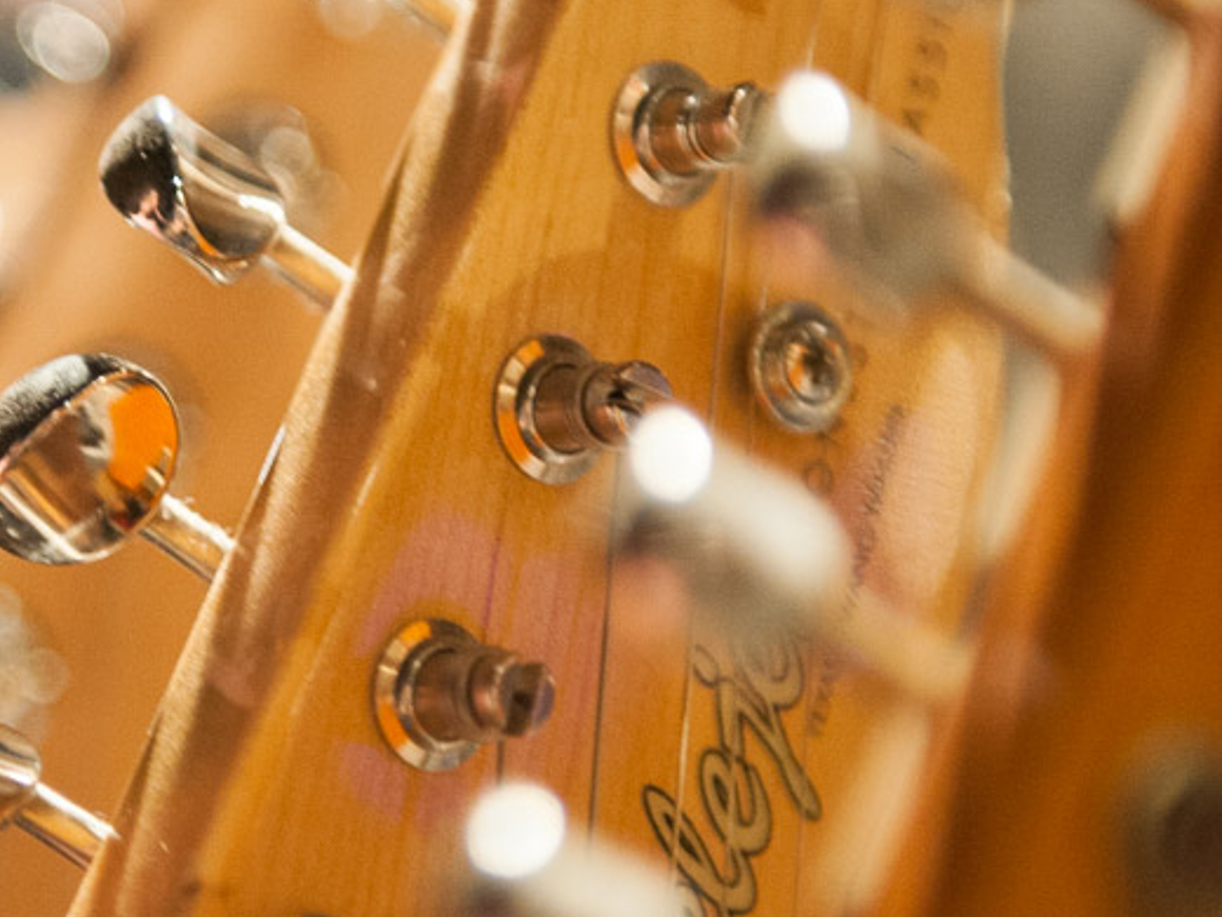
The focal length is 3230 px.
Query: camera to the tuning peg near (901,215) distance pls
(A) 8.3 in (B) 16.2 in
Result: A
